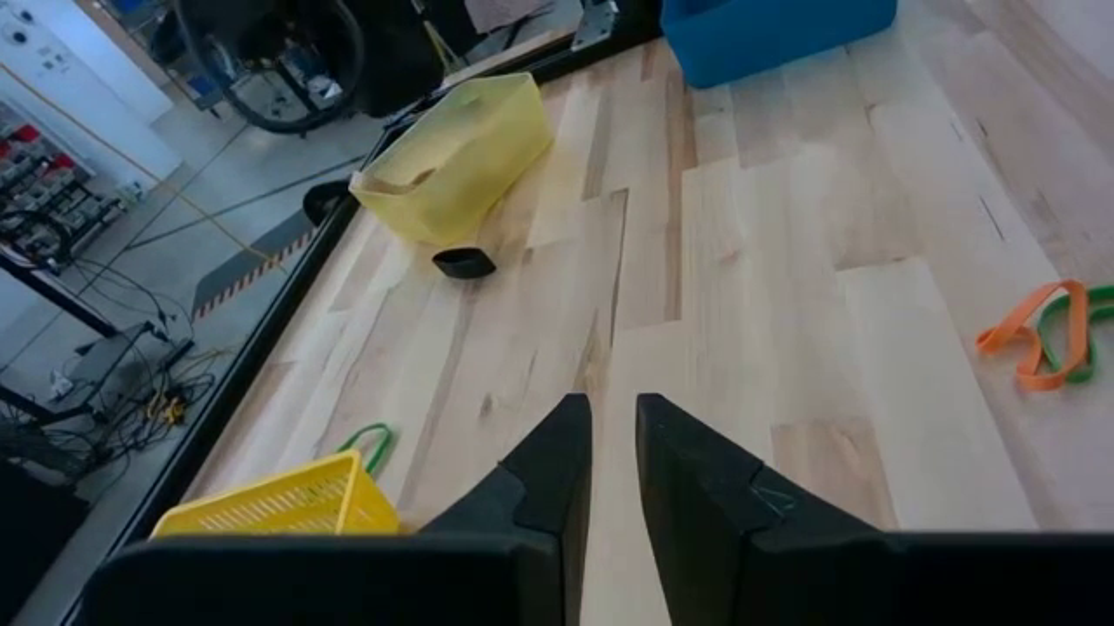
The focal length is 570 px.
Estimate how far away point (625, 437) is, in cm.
30.1
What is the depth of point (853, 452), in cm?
24.3
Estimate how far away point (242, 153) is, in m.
4.992
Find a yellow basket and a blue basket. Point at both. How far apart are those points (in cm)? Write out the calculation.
Yellow basket: at (436, 181), depth ≈ 49.7 cm
Blue basket: at (733, 37), depth ≈ 47.3 cm
Gap in the image plane ≈ 28.2 cm
Depth gap = 49.7 − 47.3 = 2.4 cm
Total distance = √(gap in the image plane² + depth gap²) = √(28.2² + 2.4²) = 28.3 cm
